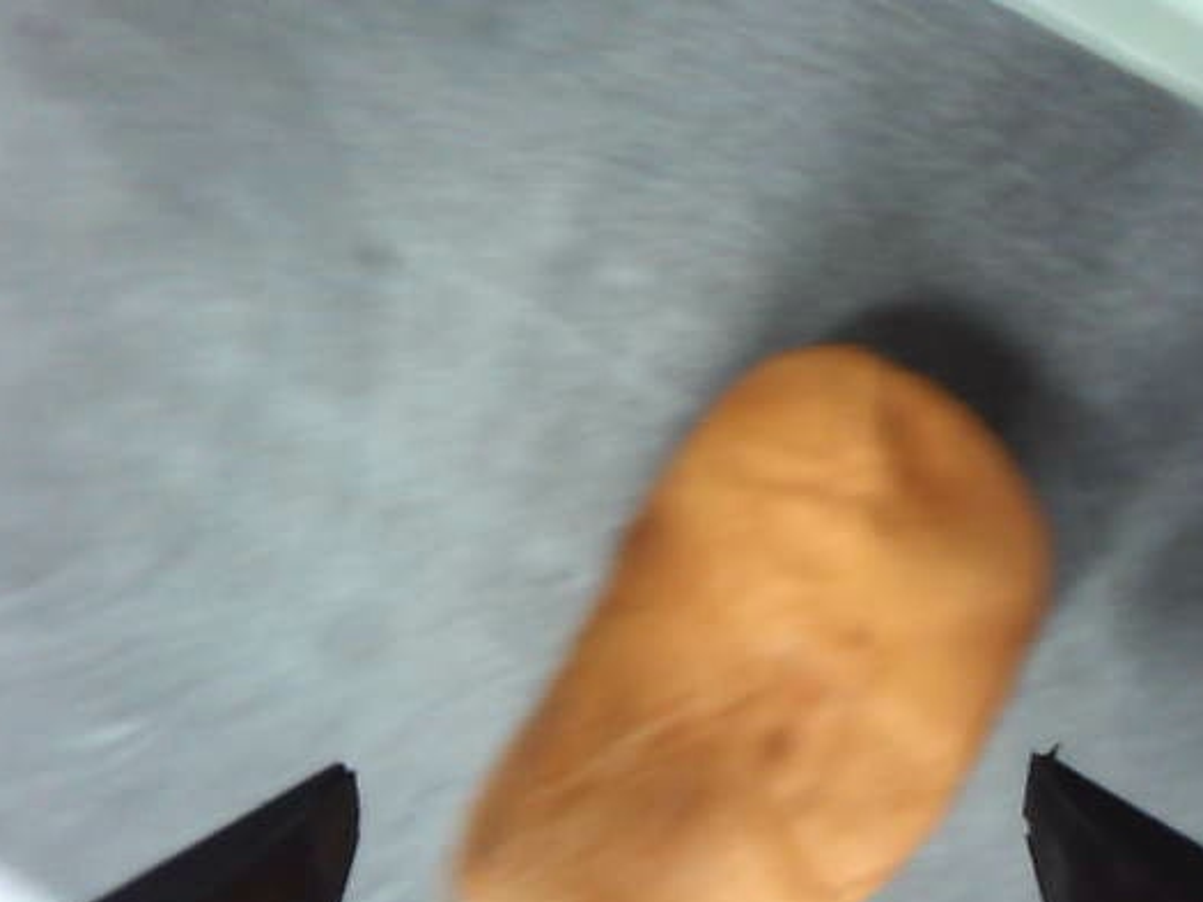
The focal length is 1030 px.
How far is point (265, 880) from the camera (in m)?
0.099
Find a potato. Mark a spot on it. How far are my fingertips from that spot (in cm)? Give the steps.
Where the fingertips would meet: pixel (699, 795), depth ≈ 12.3 cm
Potato: pixel (754, 689), depth ≈ 11.7 cm
Ahead = object depth - fingertip depth = 11.7 - 12.3 = -0.6 cm
Right of the fingertips ≈ 0.6 cm
Down from the fingertips ≈ -1.4 cm
Straight-line distance = sqrt(ahead^2 + right^2 + down^2) = sqrt((-0.6)^2 + 0.6^2 + (-1.4)^2) = 1.6 cm
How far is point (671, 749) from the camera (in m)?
0.119
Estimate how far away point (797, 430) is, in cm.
11.8
